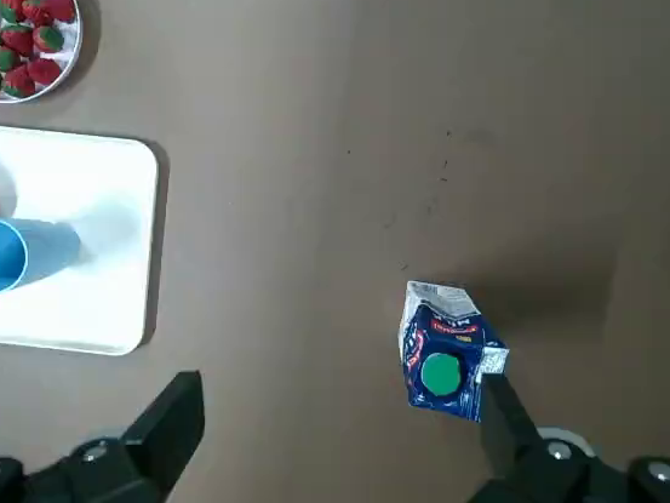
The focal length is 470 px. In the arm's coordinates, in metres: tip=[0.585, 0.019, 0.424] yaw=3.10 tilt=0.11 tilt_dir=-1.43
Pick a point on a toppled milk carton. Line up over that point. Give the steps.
Toppled milk carton: at (448, 346)
Where the gripper would land: (372, 256)
Gap right in the image ≈ 0.066 m
Gap up in the image ≈ -0.056 m
Image right, in the arm's axes = (cos(yaw), sin(yaw)) = (cos(3.10), sin(3.10)) = (-0.999, 0.042)
Image up, in the arm's axes = (-sin(yaw), cos(yaw)) = (-0.042, -0.999)
Move = gap right · image right + gap up · image up = 0.066 · (-0.999, 0.042) + (-0.056) · (-0.042, -0.999) = (-0.064, 0.059) m
Goal = tip + move = (0.585, 0.019) + (-0.064, 0.059) = (0.521, 0.078) m
Distance to move = √((-0.064)² + 0.059²) = 0.087 m
Lined up before the move (within 0.02 m)? 0.087 ≥ 0.02, so no
